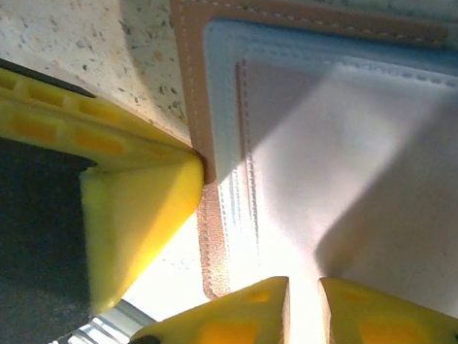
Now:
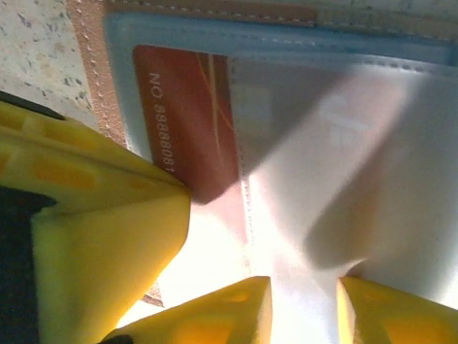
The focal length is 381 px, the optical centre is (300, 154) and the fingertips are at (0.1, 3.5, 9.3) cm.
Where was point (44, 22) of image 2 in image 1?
[144, 30]
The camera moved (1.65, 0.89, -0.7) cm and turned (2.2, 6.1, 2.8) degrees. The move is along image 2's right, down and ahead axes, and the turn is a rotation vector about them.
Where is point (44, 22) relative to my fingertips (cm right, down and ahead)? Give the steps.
Match in image 1: (144, 30)
Lens distortion: small
With the camera's turn undone = (144, 30) rotated by (-2.2, -6.1, -2.8) degrees = (91, 49)
Parallax in x = 91 - 44 = 47 px
Pixels from centre = 91 - 300 = -209 px
Depth = (focal length × move right - pixels from centre × move ahead) / parallax = (381 × 1.65 - (-209) × (-0.7)) / 47 = (628.65 - 146.3) / 47 = 482.35 / 47 = 10.3 cm
Right of the camera = (x - centre x) × depth / focal length = (44 - 300) × 10.3 / 381 = -6.9 cm
Down from the camera = (y - centre y) × depth / focal length = (22 - 154) × 10.3 / 381 = -3.6 cm
Offset = (right, down, depth) - fingertips = (-6.9, -3.6, 10.3) - (0.1, 3.5, 9.3) = (-7.0, -7.1, 1.0) cm
Between the fingers? no
